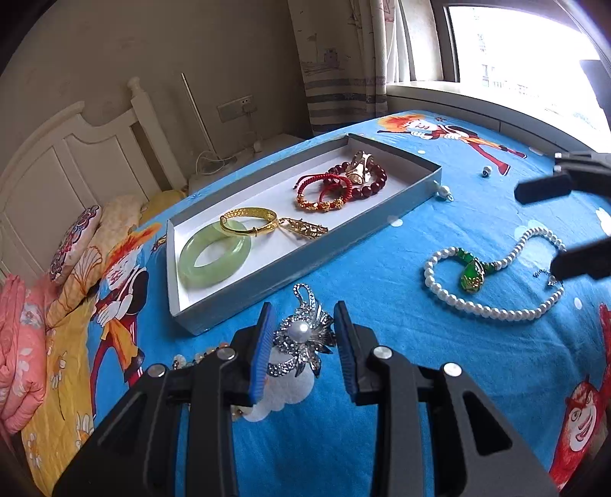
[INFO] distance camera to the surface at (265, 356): 0.088 m
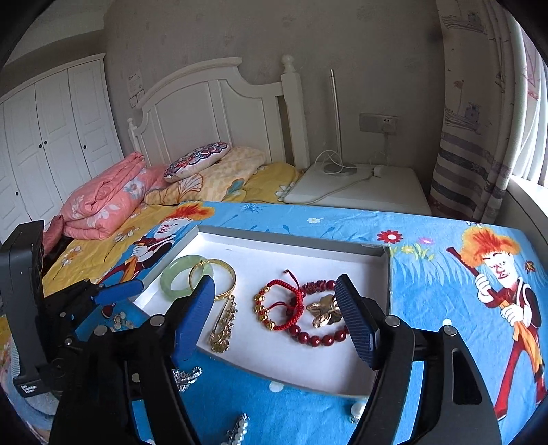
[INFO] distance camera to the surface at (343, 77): 0.735 m
